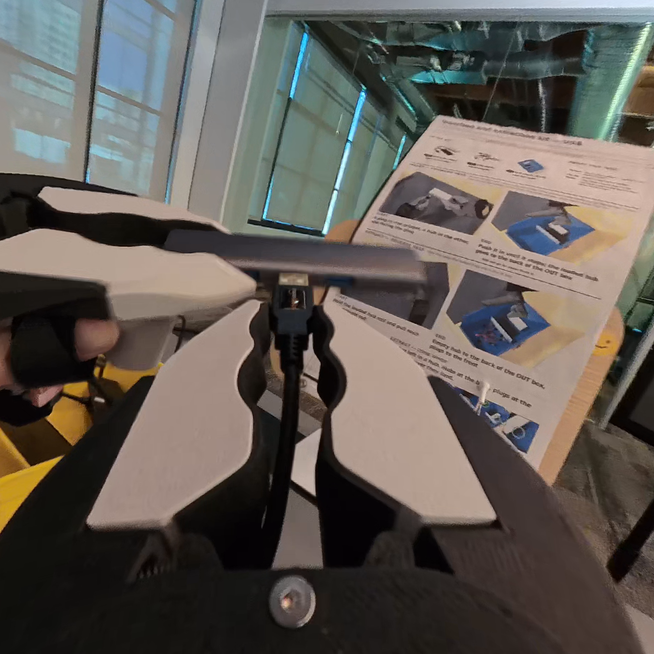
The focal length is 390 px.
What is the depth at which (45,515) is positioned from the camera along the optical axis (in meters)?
0.061

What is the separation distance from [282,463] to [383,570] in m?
0.063

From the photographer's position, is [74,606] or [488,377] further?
[488,377]

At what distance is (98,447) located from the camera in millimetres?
73

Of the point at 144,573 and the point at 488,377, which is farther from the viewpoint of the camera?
the point at 488,377

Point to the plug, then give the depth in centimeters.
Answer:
(292, 306), 13.9 centimeters

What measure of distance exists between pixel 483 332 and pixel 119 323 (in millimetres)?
377

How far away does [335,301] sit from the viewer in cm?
49.8

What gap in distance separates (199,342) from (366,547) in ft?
0.212

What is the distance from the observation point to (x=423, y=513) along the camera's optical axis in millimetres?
66

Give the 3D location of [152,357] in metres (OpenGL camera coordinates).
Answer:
(-0.074, -0.013, -0.157)

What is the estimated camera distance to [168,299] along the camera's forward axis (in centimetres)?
13.6

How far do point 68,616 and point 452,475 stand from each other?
0.207 feet

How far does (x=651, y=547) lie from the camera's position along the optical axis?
195.9 cm

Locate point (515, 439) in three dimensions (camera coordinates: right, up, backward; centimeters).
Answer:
(18.2, -11.1, -39.6)

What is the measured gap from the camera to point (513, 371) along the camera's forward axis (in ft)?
1.354

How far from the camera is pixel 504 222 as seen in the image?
1.522 feet
